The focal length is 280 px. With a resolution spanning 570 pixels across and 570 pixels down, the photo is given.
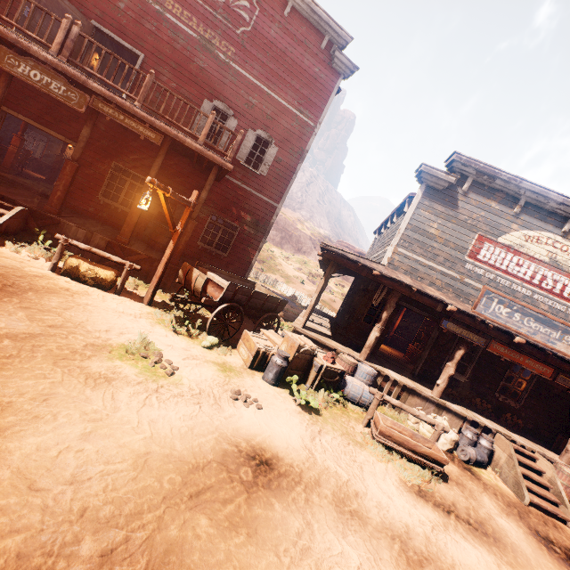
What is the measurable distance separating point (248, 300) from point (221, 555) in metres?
5.84

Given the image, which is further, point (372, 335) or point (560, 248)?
point (560, 248)

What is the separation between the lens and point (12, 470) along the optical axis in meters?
2.47

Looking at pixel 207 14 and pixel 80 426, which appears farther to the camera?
pixel 207 14

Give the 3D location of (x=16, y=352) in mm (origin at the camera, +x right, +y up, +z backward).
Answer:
(-3596, -900, -3816)

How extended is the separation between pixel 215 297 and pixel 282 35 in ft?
38.3

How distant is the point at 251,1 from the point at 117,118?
800 centimetres

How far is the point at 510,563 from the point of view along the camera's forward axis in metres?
4.46

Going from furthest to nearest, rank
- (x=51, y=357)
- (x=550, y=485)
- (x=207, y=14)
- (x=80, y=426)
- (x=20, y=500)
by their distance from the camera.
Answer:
(x=207, y=14), (x=550, y=485), (x=51, y=357), (x=80, y=426), (x=20, y=500)

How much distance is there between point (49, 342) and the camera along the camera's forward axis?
4.37 m

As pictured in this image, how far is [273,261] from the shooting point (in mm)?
38062

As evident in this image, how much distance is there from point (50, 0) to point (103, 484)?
13.5 metres

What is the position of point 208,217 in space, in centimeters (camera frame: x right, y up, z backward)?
(-334, 295, -1252)

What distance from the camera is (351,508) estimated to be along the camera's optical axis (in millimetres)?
3963

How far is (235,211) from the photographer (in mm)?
12812

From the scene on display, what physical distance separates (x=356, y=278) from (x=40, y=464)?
16.3 metres

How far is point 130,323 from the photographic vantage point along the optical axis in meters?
6.24

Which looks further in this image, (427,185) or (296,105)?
(296,105)

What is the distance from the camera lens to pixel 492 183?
33.4ft

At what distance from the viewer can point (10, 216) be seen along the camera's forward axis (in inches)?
288

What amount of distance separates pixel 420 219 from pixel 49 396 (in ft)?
37.2

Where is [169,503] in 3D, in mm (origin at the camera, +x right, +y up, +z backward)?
(-1147, -2174, -2834)

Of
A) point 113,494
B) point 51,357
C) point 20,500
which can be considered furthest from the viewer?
point 51,357
